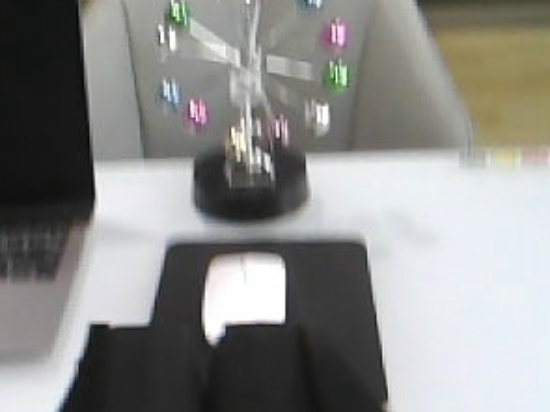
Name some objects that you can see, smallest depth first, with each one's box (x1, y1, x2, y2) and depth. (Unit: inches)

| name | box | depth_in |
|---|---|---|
| white computer mouse | [201, 252, 287, 345] | 26.2 |
| black mouse pad | [151, 240, 388, 403] | 27.9 |

